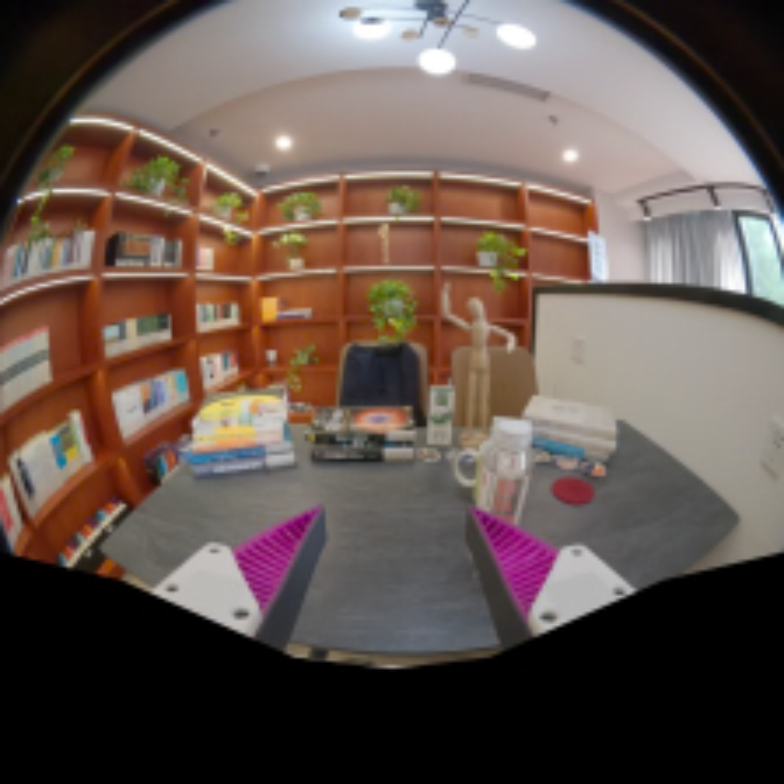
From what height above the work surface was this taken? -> 0.308 meters
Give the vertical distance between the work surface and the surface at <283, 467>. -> 0.000 meters
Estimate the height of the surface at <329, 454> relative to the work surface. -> 0.016 meters
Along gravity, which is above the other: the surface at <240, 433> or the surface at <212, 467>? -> the surface at <240, 433>
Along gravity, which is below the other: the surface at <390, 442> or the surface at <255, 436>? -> the surface at <390, 442>
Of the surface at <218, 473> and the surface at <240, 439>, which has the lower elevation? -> the surface at <218, 473>
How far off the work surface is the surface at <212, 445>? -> 0.051 meters
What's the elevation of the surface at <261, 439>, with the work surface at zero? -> 0.049 meters
